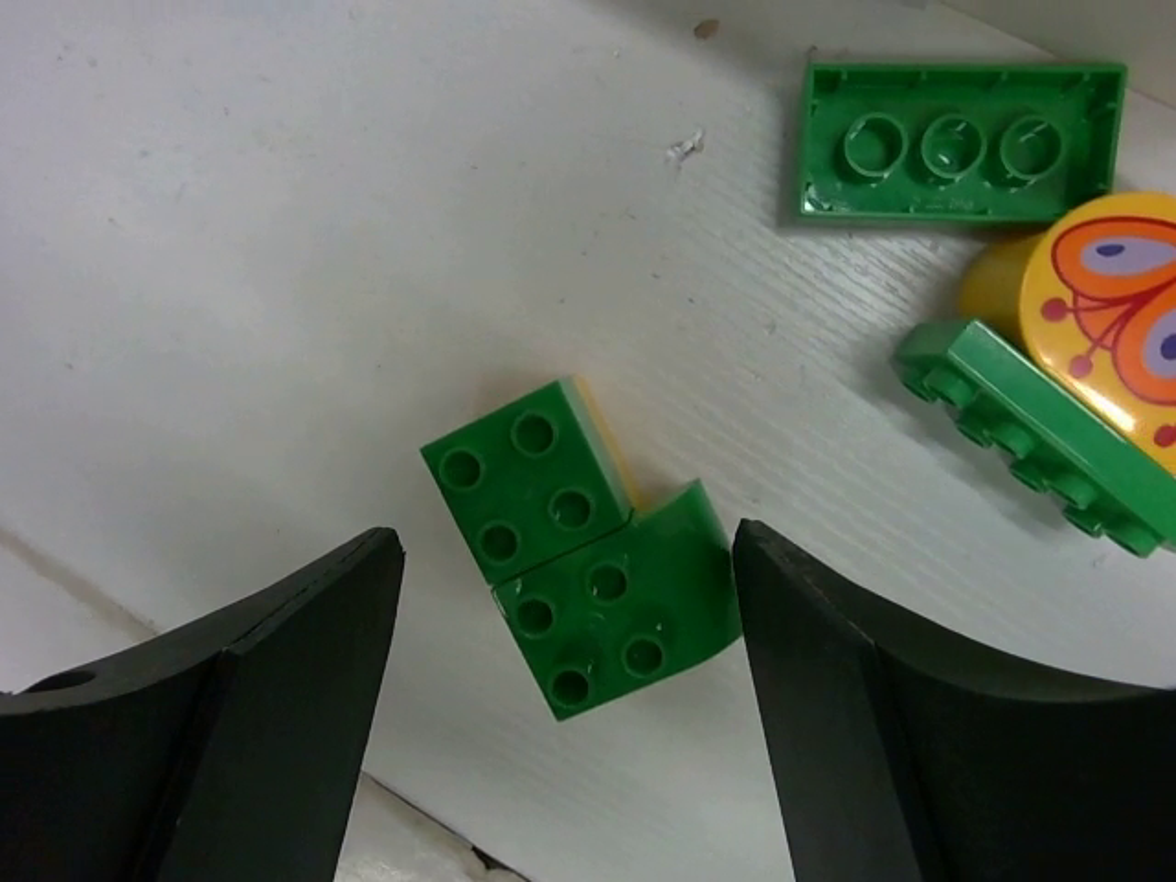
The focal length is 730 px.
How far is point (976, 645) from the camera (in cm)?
8.3
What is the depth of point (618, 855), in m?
0.192
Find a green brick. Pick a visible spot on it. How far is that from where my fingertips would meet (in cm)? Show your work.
Where the fingertips would meet: at (565, 540), depth ≈ 14.9 cm
Green brick: at (908, 142), depth ≈ 15.1 cm
Ahead = object depth - fingertip depth = 15.1 - 14.9 = 0.2 cm
Right of the fingertips ≈ 7.2 cm
Down from the fingertips ≈ -8.3 cm
Total distance = √(ahead² + right² + down²) = √(0.2² + 7.2² + (-8.3)²) = 11.0 cm
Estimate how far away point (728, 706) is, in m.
0.183
